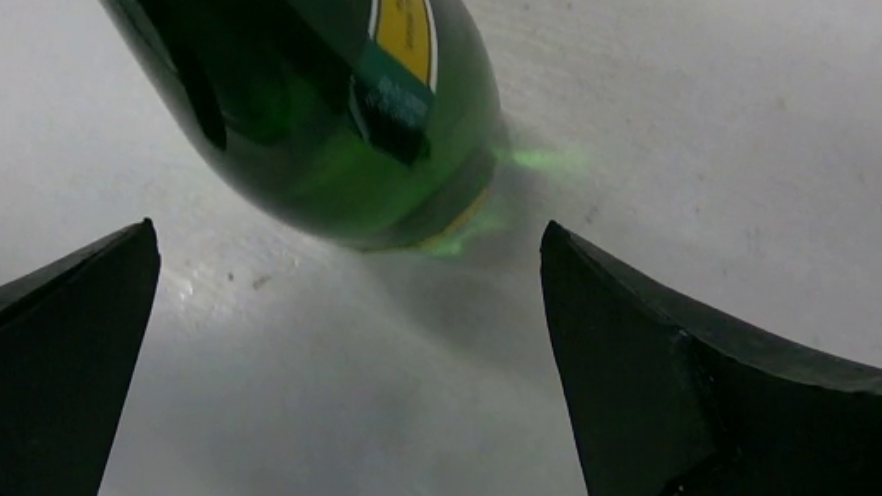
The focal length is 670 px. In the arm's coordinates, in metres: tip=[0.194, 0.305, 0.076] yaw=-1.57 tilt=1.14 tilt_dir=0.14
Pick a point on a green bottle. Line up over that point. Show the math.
Green bottle: pixel (309, 46)
Going straight down, the gripper lands at: (346, 243)
Gap right in the image ≈ 0.013 m (as if seen from straight overhead; perspective puts the point's pixel left of the landing spot)
Gap up in the image ≈ 0.022 m
Image right, in the arm's axes = (cos(yaw), sin(yaw)) = (cos(-1.57), sin(-1.57)) = (0.001, -1.000)
Image up, in the arm's axes = (-sin(yaw), cos(yaw)) = (1.000, 0.001)
Move = gap right × image right + gap up × image up = 0.013 × (0.001, -1.000) + 0.022 × (1.000, 0.001) = (0.022, -0.013) m
Target = tip + move = (0.194, 0.305) + (0.022, -0.013) = (0.216, 0.292) m
Length of the move = √(0.022² + (-0.013)²) = 0.026 m
Lined up already (within 0.02 m)? 0.026 ≥ 0.02, so no
